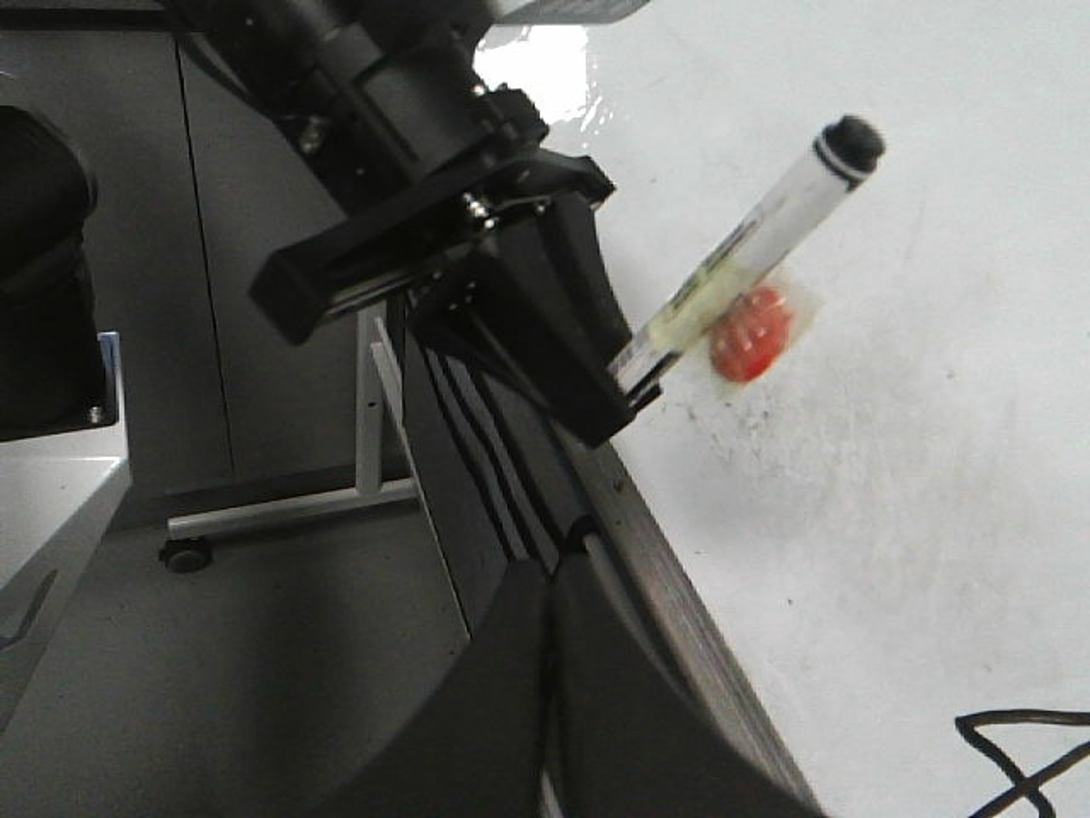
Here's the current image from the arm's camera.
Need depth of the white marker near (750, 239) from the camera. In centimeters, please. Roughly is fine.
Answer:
21
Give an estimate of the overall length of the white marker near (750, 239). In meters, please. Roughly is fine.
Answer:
0.10
